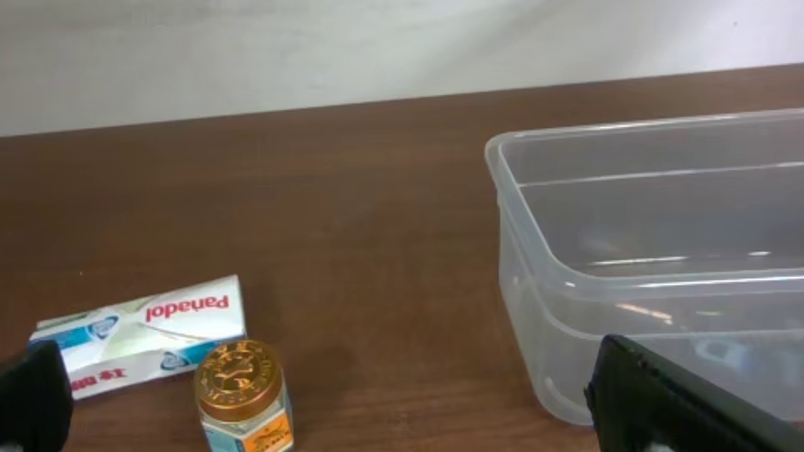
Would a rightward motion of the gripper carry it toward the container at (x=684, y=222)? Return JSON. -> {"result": true}
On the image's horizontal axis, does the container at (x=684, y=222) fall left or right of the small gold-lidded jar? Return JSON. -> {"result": "right"}
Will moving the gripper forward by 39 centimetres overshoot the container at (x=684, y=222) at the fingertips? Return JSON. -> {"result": true}
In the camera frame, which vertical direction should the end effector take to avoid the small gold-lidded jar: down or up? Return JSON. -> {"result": "up"}
